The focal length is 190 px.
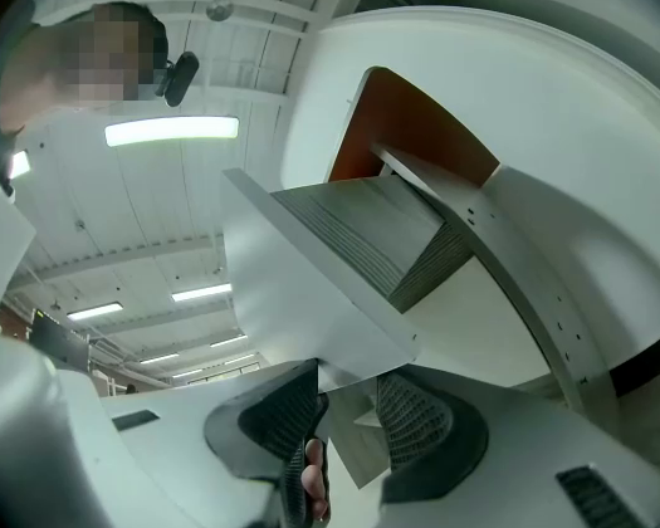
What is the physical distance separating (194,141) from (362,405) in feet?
8.704

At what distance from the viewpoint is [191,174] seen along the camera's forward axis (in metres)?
1.866

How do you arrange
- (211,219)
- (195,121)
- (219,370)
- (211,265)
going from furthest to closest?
(219,370) → (211,265) → (211,219) → (195,121)

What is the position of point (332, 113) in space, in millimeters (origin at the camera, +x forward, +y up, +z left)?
(966, 891, 1)

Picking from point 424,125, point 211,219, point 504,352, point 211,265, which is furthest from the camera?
point 211,265

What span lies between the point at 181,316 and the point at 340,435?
14.285 ft

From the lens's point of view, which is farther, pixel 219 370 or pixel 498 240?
pixel 219 370

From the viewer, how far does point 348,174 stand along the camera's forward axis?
0.242 meters

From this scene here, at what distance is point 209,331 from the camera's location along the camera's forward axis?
15.310 ft

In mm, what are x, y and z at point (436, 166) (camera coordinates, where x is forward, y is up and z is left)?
(279, 171, -181)

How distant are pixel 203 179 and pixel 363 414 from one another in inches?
105.95

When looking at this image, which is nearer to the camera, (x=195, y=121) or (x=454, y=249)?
(x=454, y=249)

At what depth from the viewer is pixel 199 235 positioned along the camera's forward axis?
255.8 centimetres

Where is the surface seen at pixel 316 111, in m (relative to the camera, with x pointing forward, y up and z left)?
(1.117, 1.051, 0.113)

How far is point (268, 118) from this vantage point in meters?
1.771

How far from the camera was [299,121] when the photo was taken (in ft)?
4.453

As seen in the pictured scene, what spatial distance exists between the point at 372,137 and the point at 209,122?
1806mm

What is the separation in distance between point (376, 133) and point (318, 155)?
1.113 meters

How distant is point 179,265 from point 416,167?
3646mm

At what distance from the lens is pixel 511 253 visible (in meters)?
0.147

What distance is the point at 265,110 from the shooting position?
1681 mm

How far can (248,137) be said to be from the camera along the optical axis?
1.848 metres

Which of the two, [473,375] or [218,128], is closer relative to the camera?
[473,375]
